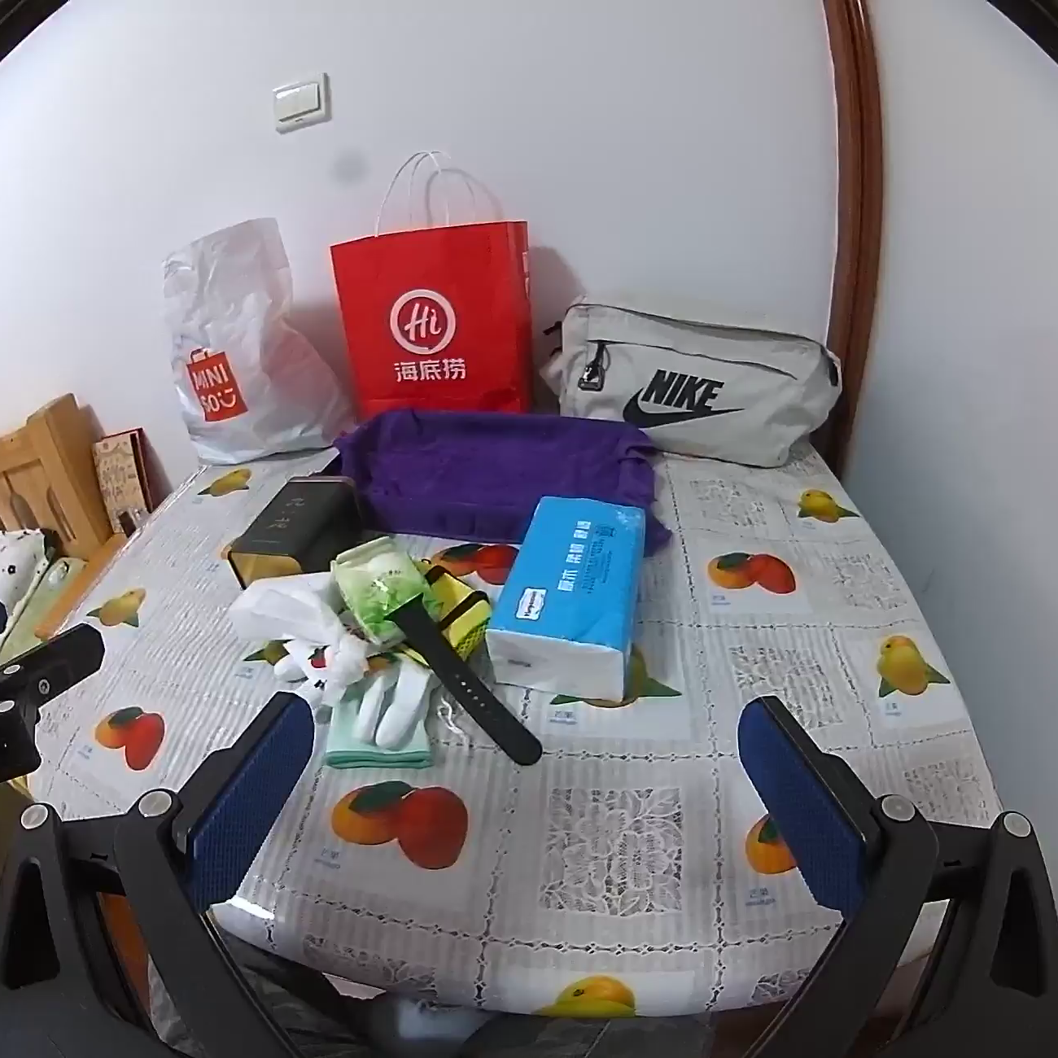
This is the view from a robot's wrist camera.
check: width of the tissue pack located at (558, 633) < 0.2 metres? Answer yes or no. yes
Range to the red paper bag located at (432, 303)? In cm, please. 54.4 centimetres
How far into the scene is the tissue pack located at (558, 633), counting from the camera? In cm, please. 30.1 centimetres
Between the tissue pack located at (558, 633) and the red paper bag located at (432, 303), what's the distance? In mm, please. 447 millimetres
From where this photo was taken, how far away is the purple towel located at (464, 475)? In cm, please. 55.8 centimetres
